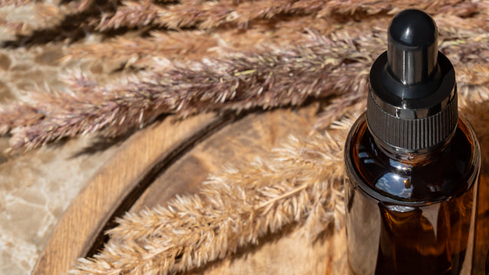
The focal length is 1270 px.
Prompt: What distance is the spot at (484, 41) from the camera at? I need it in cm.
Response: 41 centimeters

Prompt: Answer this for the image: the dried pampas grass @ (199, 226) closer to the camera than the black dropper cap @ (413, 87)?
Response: No

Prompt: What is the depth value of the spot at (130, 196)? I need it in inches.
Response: 16 inches

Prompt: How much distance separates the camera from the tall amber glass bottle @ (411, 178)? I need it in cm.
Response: 35 centimeters

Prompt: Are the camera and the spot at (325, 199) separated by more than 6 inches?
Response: Yes

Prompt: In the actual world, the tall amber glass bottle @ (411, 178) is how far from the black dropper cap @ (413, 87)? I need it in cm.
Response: 3 centimeters

